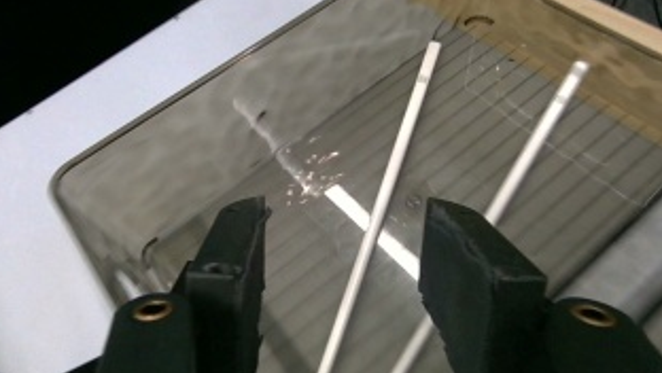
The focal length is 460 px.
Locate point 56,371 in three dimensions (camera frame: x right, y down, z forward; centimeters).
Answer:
(-13.6, 9.2, 21.5)

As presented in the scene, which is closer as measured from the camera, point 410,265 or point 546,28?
point 410,265

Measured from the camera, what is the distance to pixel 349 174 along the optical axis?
252mm

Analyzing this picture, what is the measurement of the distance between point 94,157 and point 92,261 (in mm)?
47

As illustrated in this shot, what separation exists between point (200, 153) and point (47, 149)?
0.138 m

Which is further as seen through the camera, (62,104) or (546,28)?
(62,104)

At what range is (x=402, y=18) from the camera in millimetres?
261

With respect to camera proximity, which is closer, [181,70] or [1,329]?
[1,329]

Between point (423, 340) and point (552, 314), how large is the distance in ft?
0.471

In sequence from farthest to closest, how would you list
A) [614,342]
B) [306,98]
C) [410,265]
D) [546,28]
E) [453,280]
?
[546,28], [306,98], [410,265], [453,280], [614,342]

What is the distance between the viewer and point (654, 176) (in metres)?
0.233

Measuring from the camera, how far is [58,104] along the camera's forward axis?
1.018 ft

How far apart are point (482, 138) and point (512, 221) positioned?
50 millimetres

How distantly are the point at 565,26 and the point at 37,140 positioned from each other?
1.086 ft

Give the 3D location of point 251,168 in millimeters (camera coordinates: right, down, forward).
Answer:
(-45, -10, 257)

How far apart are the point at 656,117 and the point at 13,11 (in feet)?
2.169

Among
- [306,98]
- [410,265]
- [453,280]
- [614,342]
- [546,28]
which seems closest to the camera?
[614,342]

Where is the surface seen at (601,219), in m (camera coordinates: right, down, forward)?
(0.127, 0.016, 0.225)

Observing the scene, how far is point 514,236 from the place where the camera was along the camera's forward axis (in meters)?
0.225

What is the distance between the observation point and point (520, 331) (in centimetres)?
7.1

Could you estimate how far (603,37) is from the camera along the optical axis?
250mm

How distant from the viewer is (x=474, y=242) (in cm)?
8.0

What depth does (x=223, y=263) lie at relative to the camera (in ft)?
0.236
